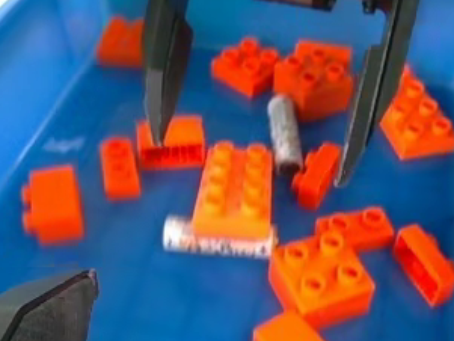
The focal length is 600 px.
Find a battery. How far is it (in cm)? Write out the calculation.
Location: (178, 231)
Endpoints: (163, 232), (277, 243)
Size in the image = √((277 − 163)² + (243 − 232)²) = 115 px
Real size ≈ 4.6 cm
Depth = focal length × real size ÷ size in the image = 600 × 4.6 ÷ 115 = 24.0 cm
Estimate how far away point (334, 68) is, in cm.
29.6
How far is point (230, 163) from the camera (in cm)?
25.7
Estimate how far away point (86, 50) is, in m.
0.322
